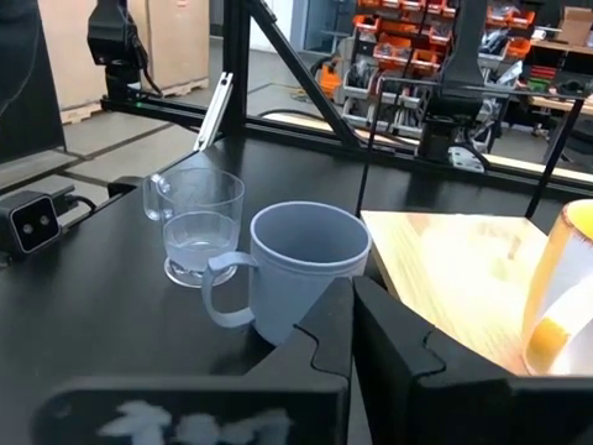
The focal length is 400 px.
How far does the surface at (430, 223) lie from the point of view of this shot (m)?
Close to 0.406 metres.
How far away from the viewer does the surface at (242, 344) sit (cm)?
Around 30.6 centimetres.
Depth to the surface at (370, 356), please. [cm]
I'd say 8.0 centimetres.
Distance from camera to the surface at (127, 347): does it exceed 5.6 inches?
Yep
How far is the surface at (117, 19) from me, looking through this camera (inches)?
Maybe 27.2 inches.
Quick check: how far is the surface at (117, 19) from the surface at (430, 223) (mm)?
It's about 635 millimetres.
